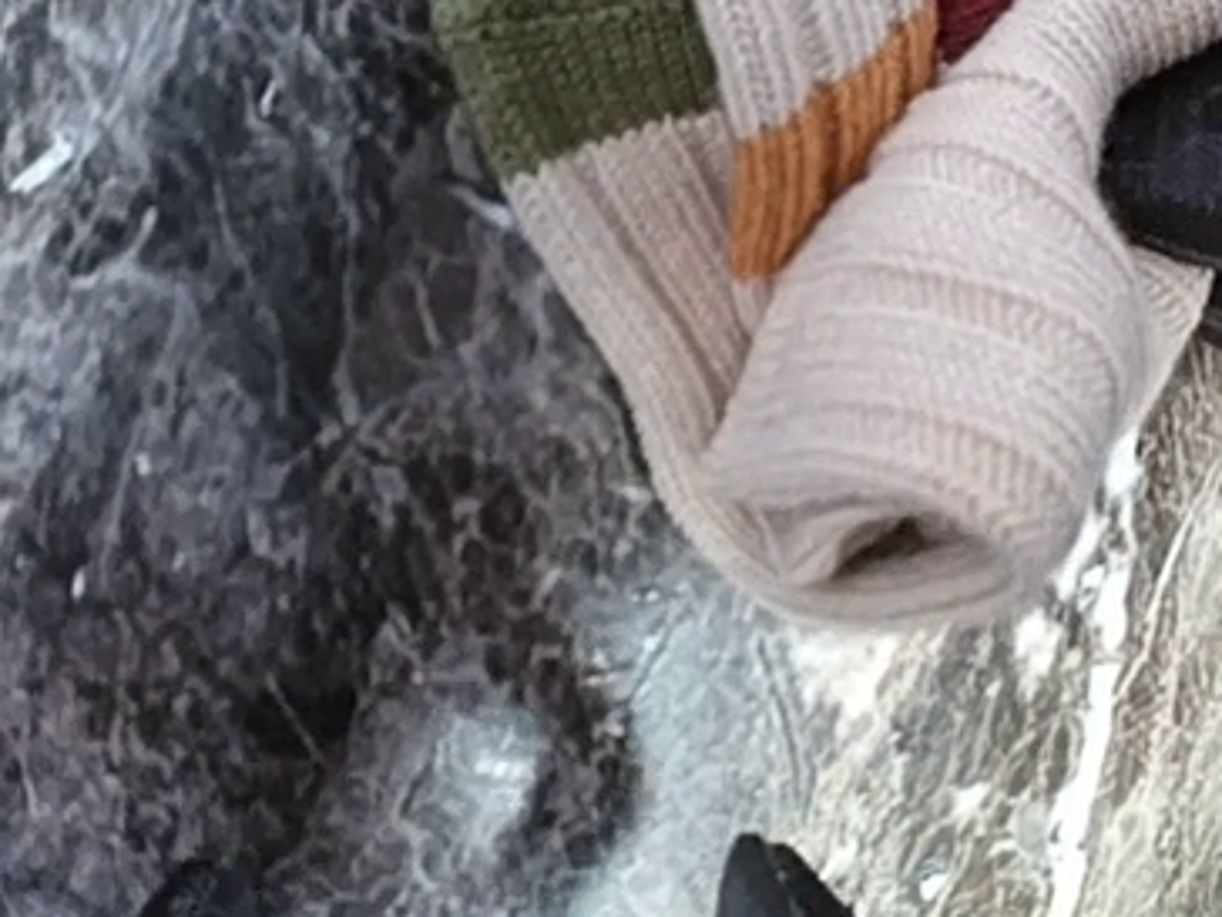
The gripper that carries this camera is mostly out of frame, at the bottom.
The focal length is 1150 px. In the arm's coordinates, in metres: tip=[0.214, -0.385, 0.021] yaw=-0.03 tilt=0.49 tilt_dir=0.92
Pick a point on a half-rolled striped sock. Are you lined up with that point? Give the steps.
Half-rolled striped sock: pixel (827, 58)
Spot straight below the gripper: (458, 859)
Gap right in the image ≈ 0.026 m
Gap up in the image ≈ 0.072 m
Image right, in the arm's axes = (cos(yaw), sin(yaw)) = (cos(-0.03), sin(-0.03)) = (1.000, -0.030)
Image up, in the arm's axes = (-sin(yaw), cos(yaw)) = (0.030, 1.000)
Move = gap right × image right + gap up × image up = 0.026 × (1.000, -0.030) + 0.072 × (0.030, 1.000) = (0.028, 0.071) m
Goal = tip + move = (0.214, -0.385) + (0.028, 0.071) = (0.242, -0.314) m
Distance to move = √(0.028² + 0.071²) = 0.076 m
Lined up (within 0.02 m)? 0.076 ≥ 0.02, so no
